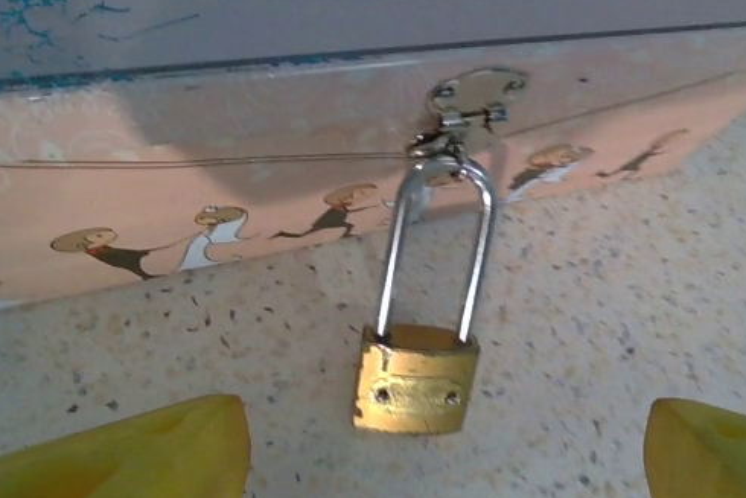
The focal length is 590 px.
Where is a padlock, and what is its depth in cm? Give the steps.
Position in the image: (417, 369)
Edge pixels: (383, 287), (477, 299)
Size in the image = sqrt((477 - 383)**2 + (299 - 287)**2) = 95 px
Physical size ~ 2.4 cm
Depth = focal length * physical size / size in the image = 590 * 2.4 / 95 = 14.9 cm
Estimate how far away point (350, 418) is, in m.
0.16
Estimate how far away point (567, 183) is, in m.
0.20
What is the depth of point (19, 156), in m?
0.09
